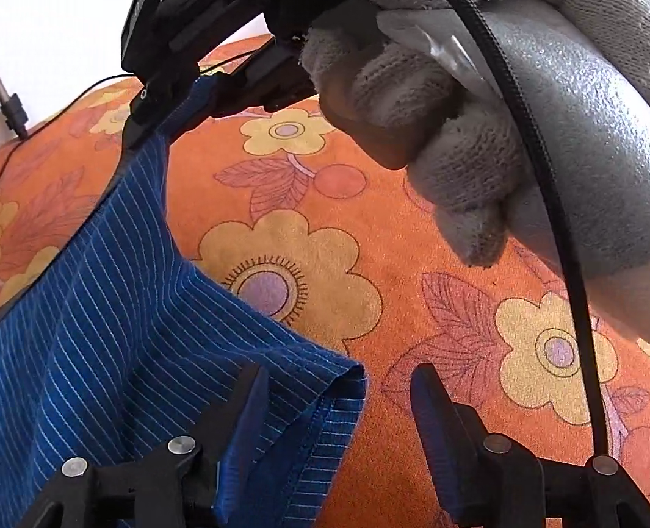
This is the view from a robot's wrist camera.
In this picture, how far from the camera is the spot at pixel x=229, y=124? Answer: 0.270 m.
Is the spot at pixel x=526, y=346 in excess of 0.3 m from the lens? Yes or no? Answer: No.
Is the spot at pixel x=85, y=35 nearer the camera than the spot at pixel x=367, y=111, or is it the reverse? Answer: The spot at pixel x=367, y=111.
I need to know which of the spot at pixel x=141, y=412 and the spot at pixel x=517, y=153 is farther from the camera. Answer: The spot at pixel x=141, y=412.
